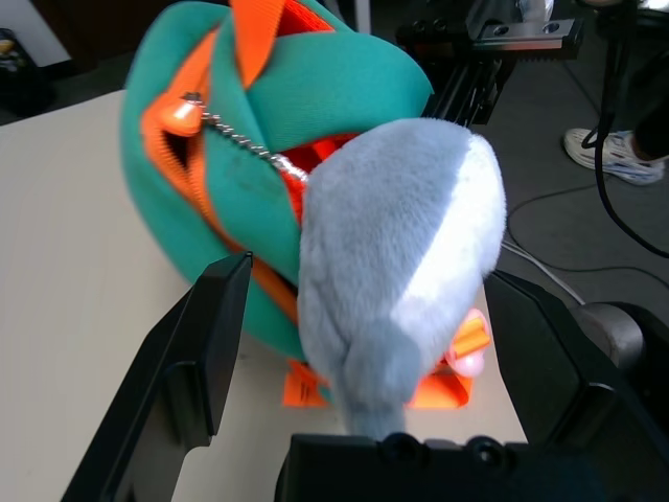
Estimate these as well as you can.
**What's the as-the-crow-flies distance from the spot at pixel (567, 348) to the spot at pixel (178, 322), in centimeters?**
8.1 cm.

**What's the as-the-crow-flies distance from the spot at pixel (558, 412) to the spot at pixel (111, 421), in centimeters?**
8.4 cm.

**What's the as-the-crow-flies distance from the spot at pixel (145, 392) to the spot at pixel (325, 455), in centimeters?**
3.3 cm.

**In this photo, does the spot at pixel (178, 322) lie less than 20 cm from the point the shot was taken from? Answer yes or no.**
Yes.

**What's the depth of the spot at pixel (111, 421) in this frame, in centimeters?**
6.6 cm.

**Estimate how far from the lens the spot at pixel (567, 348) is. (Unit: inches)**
3.3 in.

